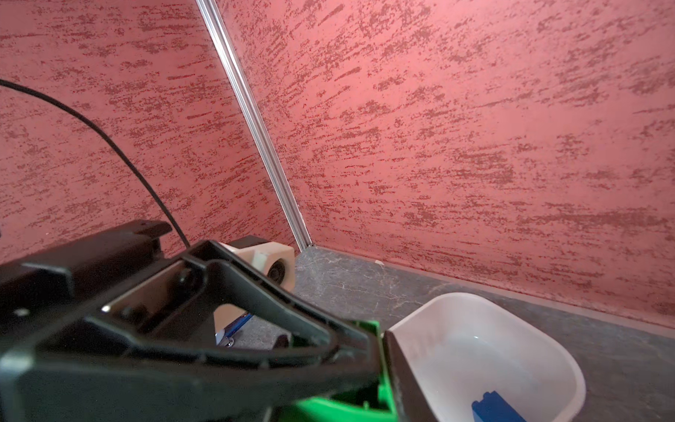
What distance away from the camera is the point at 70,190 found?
44.7 cm

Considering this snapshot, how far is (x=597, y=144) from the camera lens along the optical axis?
27.9cm

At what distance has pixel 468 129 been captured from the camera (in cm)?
35.3

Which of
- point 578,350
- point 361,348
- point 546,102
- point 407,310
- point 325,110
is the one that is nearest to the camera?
point 361,348

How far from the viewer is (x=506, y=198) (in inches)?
14.42

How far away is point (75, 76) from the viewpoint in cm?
43.0

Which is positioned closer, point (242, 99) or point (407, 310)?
point (407, 310)

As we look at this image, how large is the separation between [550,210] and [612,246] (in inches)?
2.77

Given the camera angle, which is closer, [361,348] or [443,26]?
[361,348]

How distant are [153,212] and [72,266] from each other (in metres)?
0.585

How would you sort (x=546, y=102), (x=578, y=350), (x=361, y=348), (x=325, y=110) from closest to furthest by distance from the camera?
(x=361, y=348) < (x=546, y=102) < (x=578, y=350) < (x=325, y=110)

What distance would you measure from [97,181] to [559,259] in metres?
0.801

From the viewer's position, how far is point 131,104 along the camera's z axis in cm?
49.1

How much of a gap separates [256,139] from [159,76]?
245mm

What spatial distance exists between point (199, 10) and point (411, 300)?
0.750 meters

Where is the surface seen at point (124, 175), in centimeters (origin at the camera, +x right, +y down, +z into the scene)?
(-44.7, -6.9, 50.0)

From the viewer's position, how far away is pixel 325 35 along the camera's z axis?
0.425 m

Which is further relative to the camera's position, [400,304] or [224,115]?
[224,115]

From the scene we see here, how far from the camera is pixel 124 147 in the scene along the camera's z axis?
0.490 meters

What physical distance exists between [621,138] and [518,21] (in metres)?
0.155

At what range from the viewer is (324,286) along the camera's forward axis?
582 mm

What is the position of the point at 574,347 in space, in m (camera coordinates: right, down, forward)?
(0.285, 0.154, 0.314)

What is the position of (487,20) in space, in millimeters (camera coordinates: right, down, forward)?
(169, -201, 286)
